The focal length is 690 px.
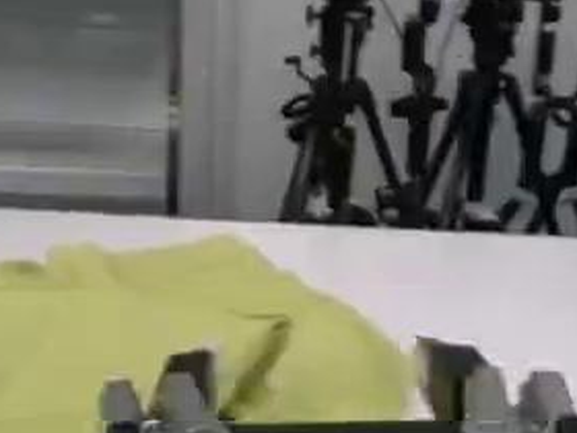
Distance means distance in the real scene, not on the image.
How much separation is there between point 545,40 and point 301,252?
3.019 ft

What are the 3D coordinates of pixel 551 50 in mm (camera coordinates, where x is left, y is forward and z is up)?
(-497, 1272, 312)

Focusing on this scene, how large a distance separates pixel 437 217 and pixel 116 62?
700mm

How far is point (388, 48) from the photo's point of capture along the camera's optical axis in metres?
1.547

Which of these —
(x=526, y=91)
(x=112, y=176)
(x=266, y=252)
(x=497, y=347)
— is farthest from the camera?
(x=526, y=91)

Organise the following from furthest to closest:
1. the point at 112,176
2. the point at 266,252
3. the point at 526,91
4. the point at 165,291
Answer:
the point at 526,91, the point at 112,176, the point at 266,252, the point at 165,291

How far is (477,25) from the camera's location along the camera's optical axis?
119.0 cm

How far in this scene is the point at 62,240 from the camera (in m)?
0.568

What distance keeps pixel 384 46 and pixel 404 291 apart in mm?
1150

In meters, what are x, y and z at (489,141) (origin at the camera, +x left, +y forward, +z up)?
(-0.369, 1.240, 0.137)

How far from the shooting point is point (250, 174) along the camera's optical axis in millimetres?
1592

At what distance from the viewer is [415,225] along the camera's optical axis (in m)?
1.172

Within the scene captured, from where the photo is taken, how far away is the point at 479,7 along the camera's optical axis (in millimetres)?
1163

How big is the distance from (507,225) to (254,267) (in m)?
0.907

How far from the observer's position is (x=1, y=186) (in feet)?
3.443

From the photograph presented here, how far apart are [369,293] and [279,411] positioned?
17.2 cm

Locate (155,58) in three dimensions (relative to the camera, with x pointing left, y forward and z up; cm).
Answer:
(26.3, 136.9, 31.3)

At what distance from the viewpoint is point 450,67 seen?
4.294 ft

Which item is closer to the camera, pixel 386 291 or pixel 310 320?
pixel 310 320

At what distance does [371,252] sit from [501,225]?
791 millimetres

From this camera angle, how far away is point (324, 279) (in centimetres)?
50.8

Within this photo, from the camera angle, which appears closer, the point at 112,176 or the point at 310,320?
the point at 310,320

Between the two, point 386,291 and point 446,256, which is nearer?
point 386,291
